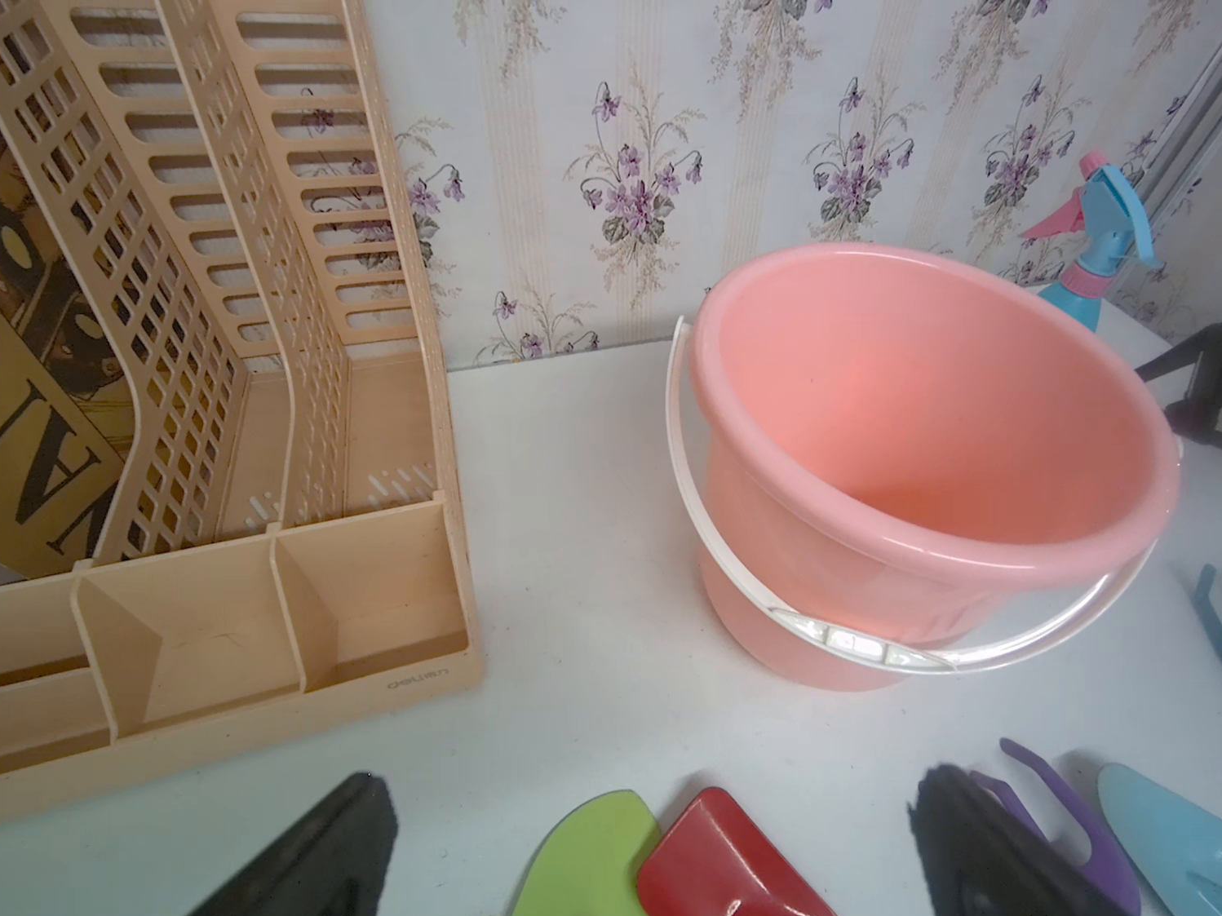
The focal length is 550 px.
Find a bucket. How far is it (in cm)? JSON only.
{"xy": [927, 406], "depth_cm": 35.5}
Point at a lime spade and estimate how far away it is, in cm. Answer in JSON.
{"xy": [587, 882], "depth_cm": 26.9}
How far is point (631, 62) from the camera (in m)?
0.42
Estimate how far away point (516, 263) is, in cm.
49.4
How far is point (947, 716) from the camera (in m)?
0.34
